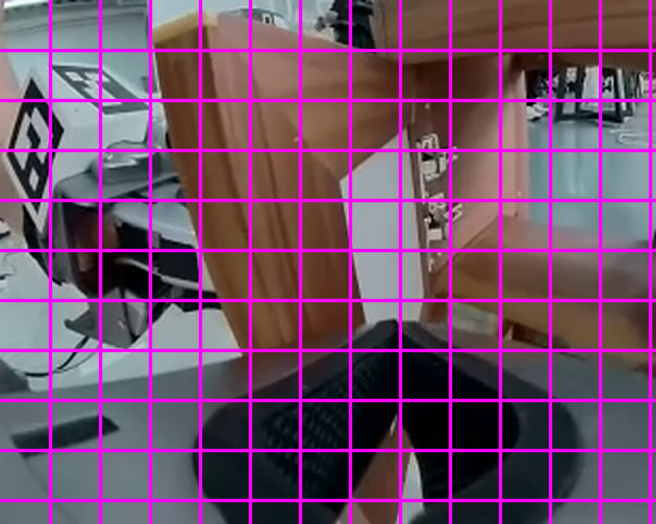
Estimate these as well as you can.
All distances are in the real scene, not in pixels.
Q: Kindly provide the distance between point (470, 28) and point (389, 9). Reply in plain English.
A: roughly 9.5 cm
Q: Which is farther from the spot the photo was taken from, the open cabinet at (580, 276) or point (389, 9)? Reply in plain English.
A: I'd go with the open cabinet at (580, 276).
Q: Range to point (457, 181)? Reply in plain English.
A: Roughly 39.2 cm from the viewpoint.
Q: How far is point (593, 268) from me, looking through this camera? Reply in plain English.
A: Estimated at 33.0 cm.
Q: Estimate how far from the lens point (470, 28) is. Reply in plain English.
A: About 19.6 cm from the camera.
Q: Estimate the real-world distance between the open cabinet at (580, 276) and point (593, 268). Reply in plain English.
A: About 2.9 cm.
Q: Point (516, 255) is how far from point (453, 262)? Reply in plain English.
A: Close to 9.1 cm.
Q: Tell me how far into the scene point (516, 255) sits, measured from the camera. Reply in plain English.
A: It's 40.1 cm away.
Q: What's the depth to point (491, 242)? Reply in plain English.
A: Somewhere near 44.4 cm.
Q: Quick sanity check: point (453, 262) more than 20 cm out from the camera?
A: Yes.
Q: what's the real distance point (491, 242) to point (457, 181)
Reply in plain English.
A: Looks like 12.1 cm.
